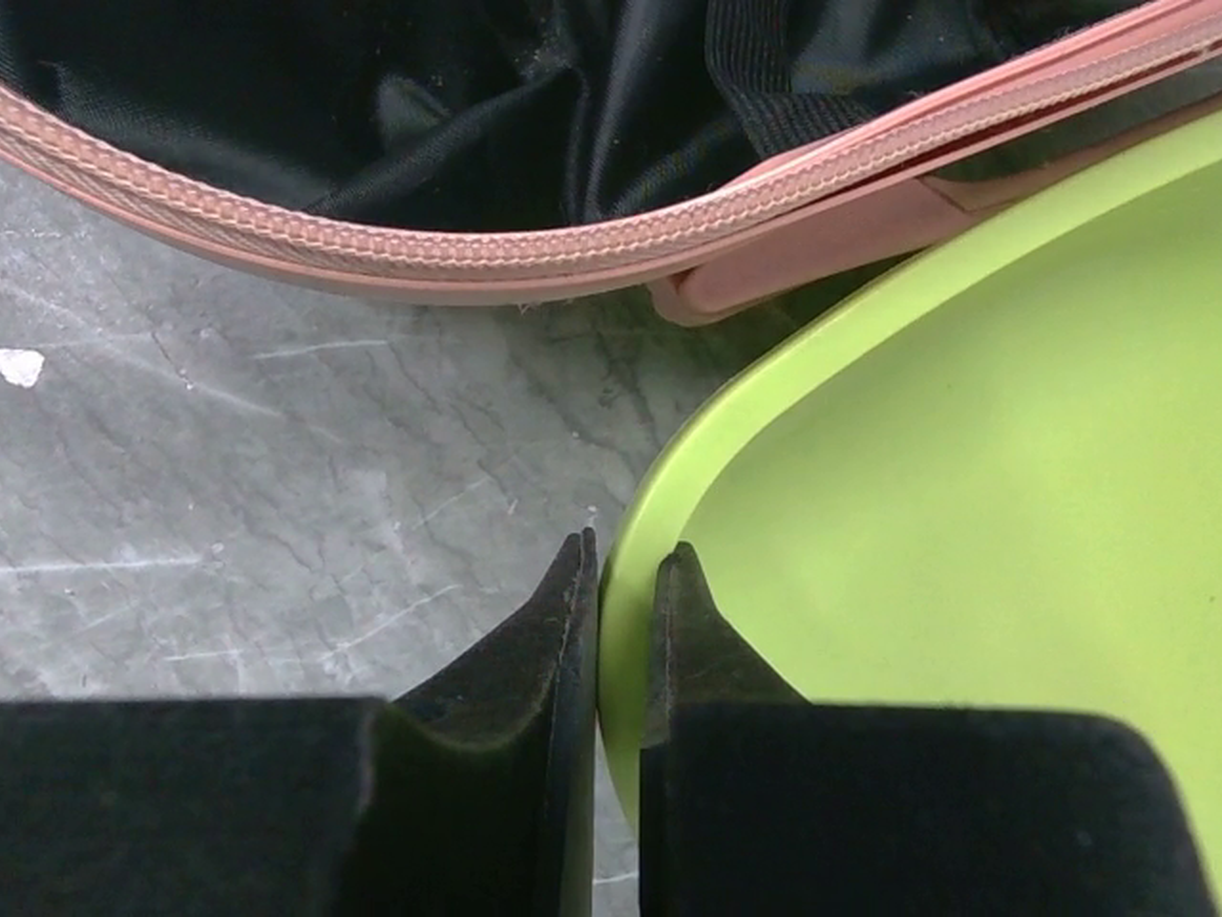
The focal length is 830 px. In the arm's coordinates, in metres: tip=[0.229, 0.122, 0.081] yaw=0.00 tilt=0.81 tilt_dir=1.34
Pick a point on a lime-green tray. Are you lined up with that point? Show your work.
Lime-green tray: pixel (1068, 488)
Spot straight below the gripper: (580, 499)
Error right in the picture ≈ 0.116 m
Error up in the picture ≈ 0.005 m
Picture right, in the arm's axes = (cos(yaw), sin(yaw)) = (cos(0.00), sin(0.00)) = (1.000, 0.000)
Picture up, in the arm's axes = (-sin(yaw), cos(yaw)) = (0.000, 1.000)
Move = error right × picture right + error up × picture up = 0.116 × (1.000, 0.000) + 0.005 × (0.000, 1.000) = (0.116, 0.005) m
Target = tip + move = (0.229, 0.122) + (0.116, 0.005) = (0.345, 0.127) m
Length of the move = √(0.116² + 0.005²) = 0.116 m
Lined up (within 0.02 m)? 0.116 ≥ 0.02, so no
